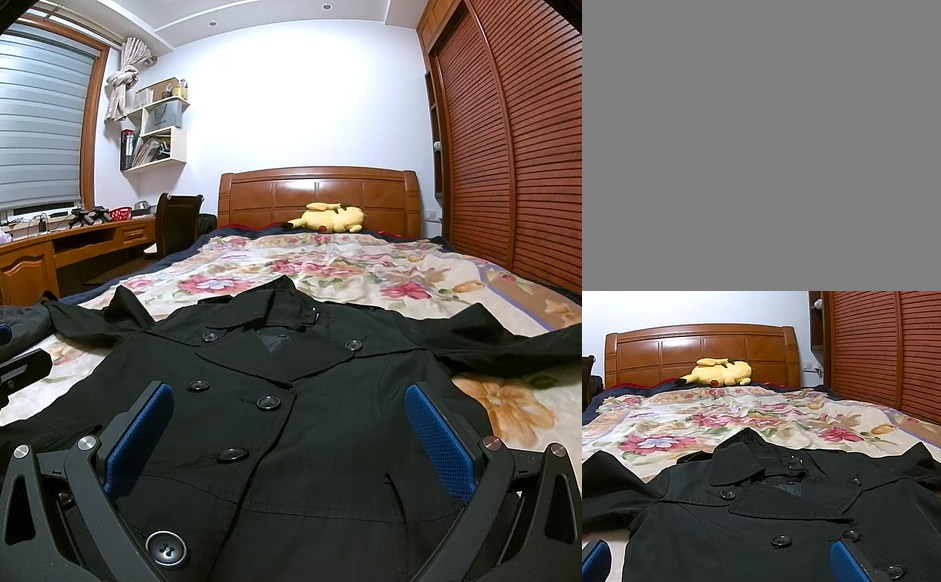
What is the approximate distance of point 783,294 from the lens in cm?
183.6

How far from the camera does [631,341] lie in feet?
5.12

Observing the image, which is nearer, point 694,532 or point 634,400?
point 694,532

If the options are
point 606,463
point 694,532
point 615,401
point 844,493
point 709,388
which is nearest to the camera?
point 694,532

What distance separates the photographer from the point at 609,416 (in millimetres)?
1006

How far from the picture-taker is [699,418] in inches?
36.38

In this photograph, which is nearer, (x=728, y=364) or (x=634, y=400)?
(x=634, y=400)

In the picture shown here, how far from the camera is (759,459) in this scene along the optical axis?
0.47 metres

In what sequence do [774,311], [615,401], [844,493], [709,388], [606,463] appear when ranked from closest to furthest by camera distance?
[606,463] → [844,493] → [615,401] → [709,388] → [774,311]

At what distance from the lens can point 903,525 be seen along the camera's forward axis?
293 mm

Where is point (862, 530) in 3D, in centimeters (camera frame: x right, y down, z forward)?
(12.6, 10.9, 29.0)

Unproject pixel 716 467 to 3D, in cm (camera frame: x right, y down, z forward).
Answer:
(-7.3, 5.0, 42.1)

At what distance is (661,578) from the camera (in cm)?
19.3

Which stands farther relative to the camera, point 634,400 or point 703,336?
point 703,336

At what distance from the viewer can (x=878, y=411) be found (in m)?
0.84

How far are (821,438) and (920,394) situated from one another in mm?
589

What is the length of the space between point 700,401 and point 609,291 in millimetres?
1209

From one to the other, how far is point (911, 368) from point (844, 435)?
1.885 feet

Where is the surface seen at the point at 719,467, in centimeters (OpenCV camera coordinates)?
(-6.7, 5.0, 42.2)

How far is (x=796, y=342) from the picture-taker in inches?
74.95

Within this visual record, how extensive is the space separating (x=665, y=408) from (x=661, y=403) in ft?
0.50

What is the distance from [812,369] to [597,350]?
1.62m

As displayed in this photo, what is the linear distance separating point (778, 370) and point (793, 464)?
4.909ft
